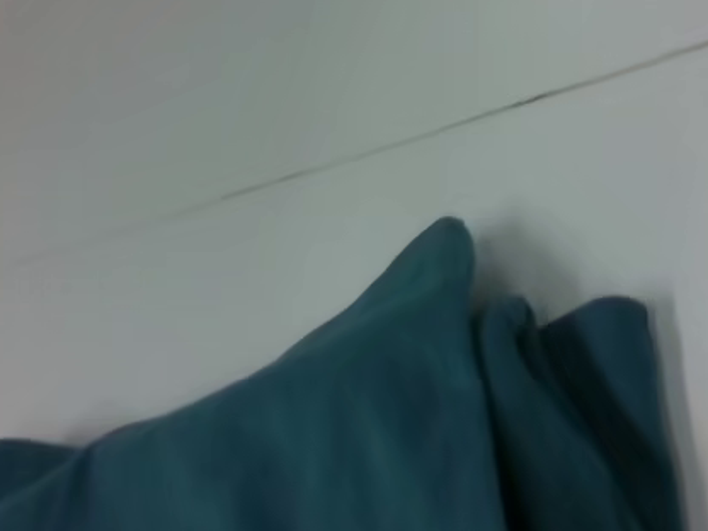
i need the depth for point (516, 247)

About 34.7 cm

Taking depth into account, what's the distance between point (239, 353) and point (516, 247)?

About 12.2 cm

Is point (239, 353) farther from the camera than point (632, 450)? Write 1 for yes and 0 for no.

1

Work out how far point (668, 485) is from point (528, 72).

About 17.6 cm

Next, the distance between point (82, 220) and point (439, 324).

About 28.3 cm

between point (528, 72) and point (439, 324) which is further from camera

Point (528, 72)

